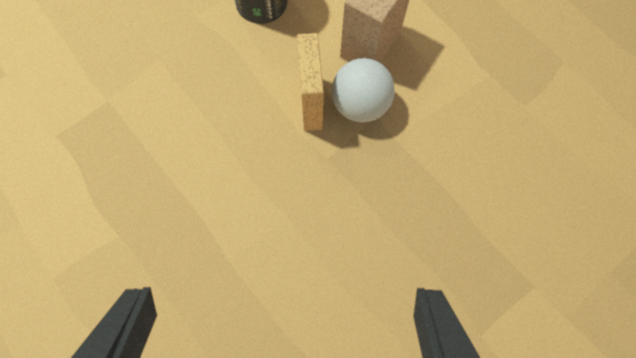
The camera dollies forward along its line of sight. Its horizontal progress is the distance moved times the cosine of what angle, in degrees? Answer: 71 degrees
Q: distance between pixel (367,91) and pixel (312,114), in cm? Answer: 3.9 cm
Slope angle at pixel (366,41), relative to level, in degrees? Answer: 90 degrees
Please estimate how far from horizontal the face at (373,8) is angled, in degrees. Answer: 0 degrees
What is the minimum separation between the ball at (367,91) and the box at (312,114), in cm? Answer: 0.8 cm
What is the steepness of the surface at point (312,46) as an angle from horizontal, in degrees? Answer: 1 degree
